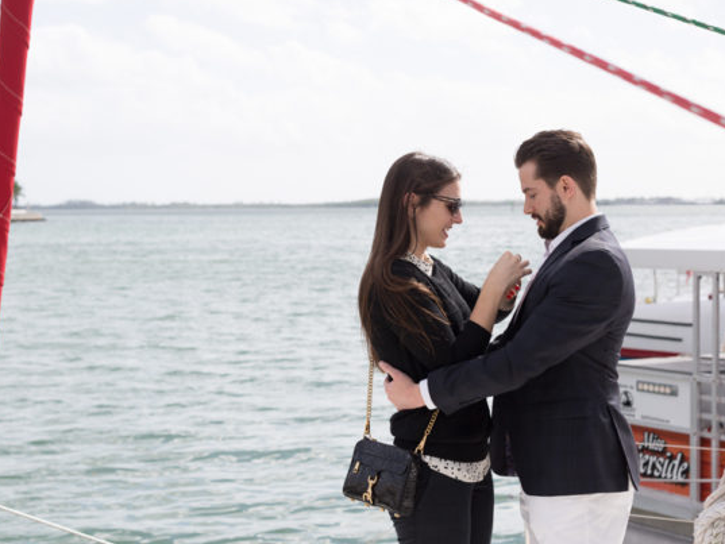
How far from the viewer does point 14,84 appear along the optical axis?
2.37m

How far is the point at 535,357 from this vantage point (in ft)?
7.55

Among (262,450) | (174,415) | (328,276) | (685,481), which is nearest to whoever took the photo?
(685,481)

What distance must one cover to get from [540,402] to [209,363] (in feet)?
68.4

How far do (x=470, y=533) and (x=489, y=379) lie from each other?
0.50 meters

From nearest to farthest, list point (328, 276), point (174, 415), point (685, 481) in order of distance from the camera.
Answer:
1. point (685, 481)
2. point (174, 415)
3. point (328, 276)

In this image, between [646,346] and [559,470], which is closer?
[559,470]

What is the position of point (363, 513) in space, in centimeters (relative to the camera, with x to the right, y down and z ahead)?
(2, 266, 1104)

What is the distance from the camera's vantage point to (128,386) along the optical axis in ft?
65.0

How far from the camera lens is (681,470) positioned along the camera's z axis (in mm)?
7600

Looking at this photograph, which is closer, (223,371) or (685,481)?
(685,481)

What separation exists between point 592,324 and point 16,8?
1534 millimetres

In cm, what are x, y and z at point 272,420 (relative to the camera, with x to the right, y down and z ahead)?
(-147, 241, 1632)

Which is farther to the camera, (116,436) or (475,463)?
(116,436)

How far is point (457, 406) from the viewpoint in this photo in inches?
94.2

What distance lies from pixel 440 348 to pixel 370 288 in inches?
9.6

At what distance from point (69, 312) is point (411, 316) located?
112 feet

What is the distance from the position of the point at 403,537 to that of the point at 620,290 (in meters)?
0.83

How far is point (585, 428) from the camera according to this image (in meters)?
2.38

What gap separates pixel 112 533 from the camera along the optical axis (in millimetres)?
10257

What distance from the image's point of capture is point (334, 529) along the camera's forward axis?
1043 centimetres

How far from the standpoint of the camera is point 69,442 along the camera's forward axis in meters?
14.7

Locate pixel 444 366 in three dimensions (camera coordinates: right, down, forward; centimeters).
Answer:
(20, 23, 245)
